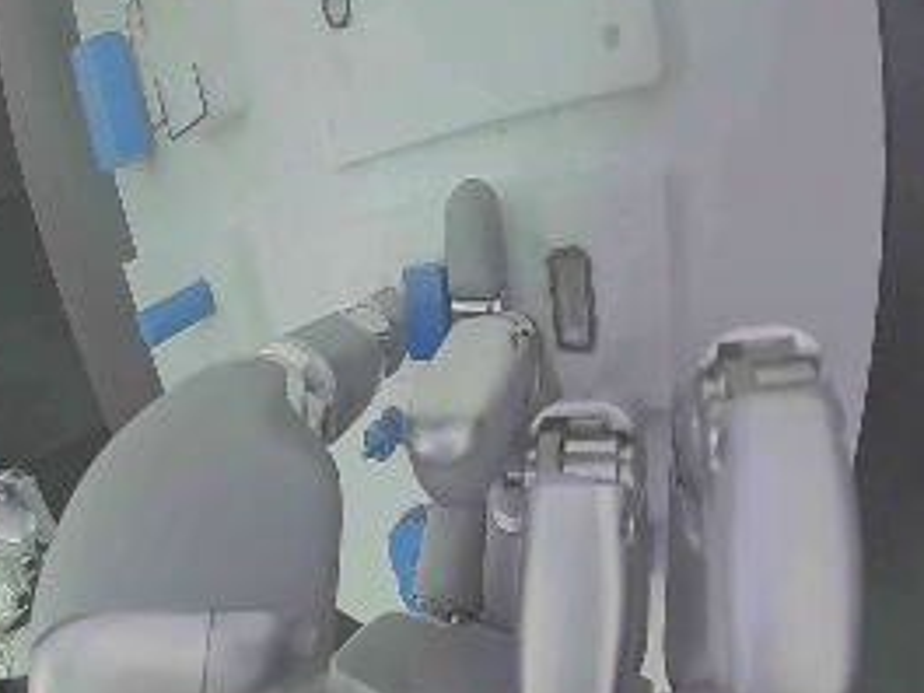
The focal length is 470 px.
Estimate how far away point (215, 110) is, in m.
0.172
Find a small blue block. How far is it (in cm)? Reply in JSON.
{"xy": [106, 78], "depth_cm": 21.4}
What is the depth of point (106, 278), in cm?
39.9
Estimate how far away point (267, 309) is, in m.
0.218
